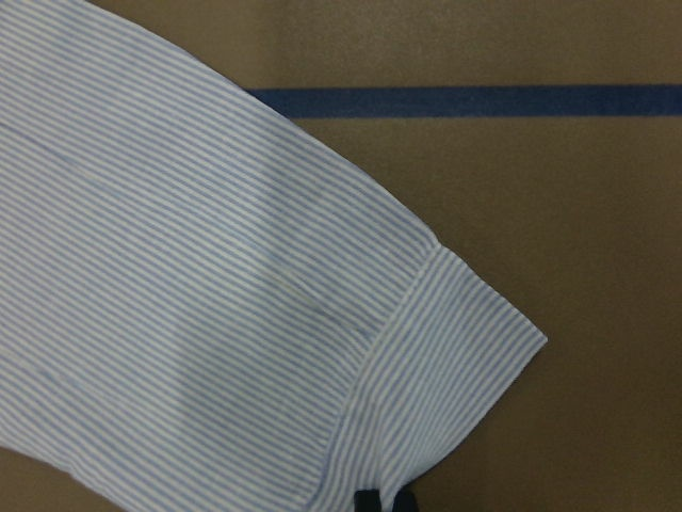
excess range of the surface at (49, 40) relative to the surface at (389, 478) (inches): 0.9
3D dist the surface at (231, 212) to the surface at (588, 133) (inches): 4.6
the surface at (633, 191) camera depth (inches): 6.0
straight-line distance the surface at (556, 299) to the surface at (485, 276) (inches): 0.9
the surface at (231, 212) distance to camera (inches): 6.4
lens-to-surface at (588, 133) distance (inches): 6.0
sensor-to-surface at (556, 299) distance (inches): 6.0
distance from camera to the surface at (485, 276) (inches): 6.1
